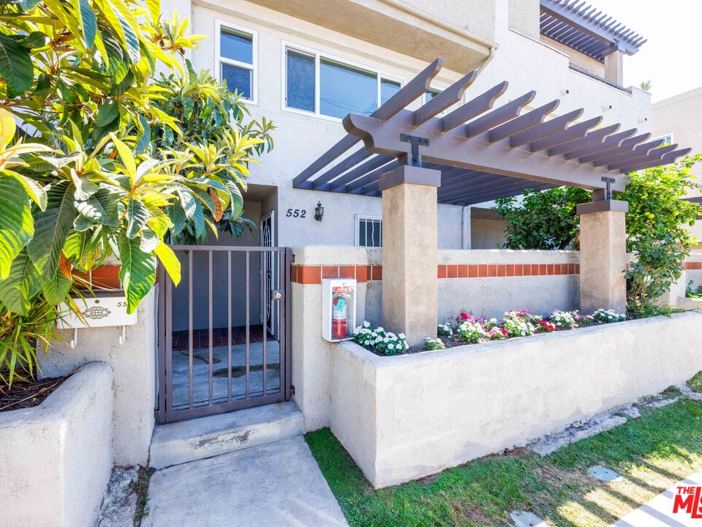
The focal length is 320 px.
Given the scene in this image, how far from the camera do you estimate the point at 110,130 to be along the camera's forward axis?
90.3 inches

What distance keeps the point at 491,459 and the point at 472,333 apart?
51.9 inches

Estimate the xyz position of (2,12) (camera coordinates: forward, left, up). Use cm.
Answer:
(174, 203, 146)

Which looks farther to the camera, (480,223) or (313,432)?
(480,223)

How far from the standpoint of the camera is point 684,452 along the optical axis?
12.3 feet

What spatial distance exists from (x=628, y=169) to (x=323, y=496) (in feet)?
23.1

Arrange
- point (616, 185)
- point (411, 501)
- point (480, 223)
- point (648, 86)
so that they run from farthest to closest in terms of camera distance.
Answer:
point (648, 86), point (480, 223), point (616, 185), point (411, 501)

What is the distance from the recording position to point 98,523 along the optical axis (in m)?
2.39

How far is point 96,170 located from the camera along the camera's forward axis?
1596mm

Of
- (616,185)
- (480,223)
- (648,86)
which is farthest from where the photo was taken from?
(648,86)

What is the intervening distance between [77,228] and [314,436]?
10.8 feet

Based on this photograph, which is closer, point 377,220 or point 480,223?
point 377,220

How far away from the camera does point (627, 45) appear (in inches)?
495

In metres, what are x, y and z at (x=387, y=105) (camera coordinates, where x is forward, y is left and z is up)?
(3.48, -0.39, 1.73)

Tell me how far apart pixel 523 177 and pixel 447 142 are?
5.63 ft

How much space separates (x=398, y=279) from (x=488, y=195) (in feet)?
16.7

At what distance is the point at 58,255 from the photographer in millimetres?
1527

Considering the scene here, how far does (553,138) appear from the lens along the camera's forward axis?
14.6 feet

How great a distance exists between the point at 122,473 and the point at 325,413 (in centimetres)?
209

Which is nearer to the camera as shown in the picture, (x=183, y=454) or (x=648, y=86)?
(x=183, y=454)

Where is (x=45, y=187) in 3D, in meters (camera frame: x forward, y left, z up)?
(1.51, 1.54, 0.39)

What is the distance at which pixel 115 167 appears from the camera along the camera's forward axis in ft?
6.51

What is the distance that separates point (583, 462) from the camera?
11.5ft
